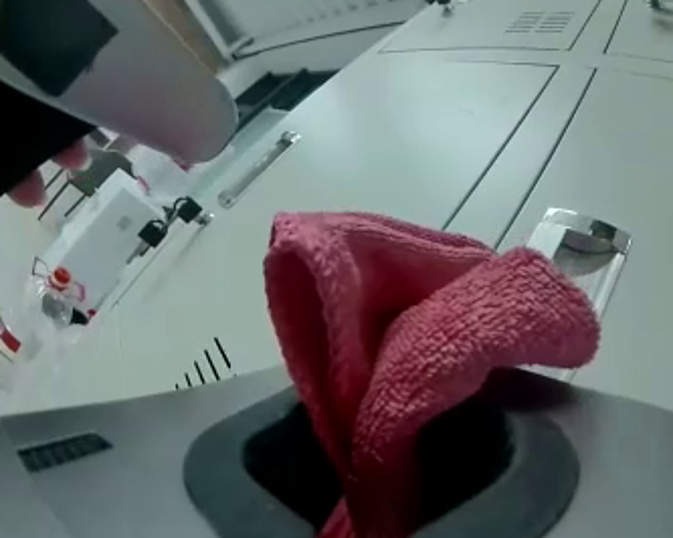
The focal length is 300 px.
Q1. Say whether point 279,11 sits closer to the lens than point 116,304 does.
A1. no

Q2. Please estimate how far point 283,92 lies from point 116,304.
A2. I get 359.9 cm.

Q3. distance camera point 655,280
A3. Roughly 8.9 cm.

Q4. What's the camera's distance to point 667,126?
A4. Close to 10.3 cm.

